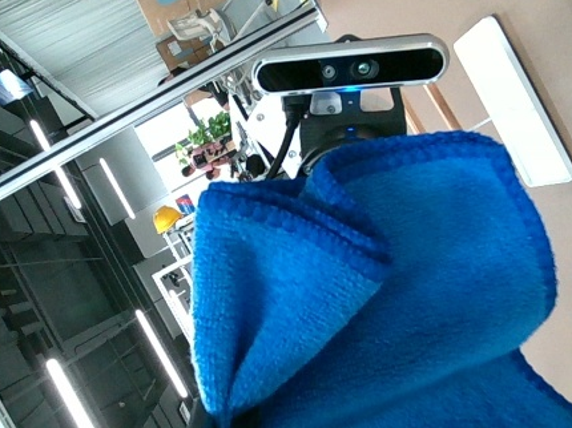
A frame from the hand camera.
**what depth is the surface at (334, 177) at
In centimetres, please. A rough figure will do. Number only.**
16

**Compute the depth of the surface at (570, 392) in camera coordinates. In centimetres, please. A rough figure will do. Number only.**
104

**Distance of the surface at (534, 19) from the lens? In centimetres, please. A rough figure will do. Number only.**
63

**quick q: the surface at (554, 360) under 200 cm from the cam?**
yes

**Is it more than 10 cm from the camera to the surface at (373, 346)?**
yes

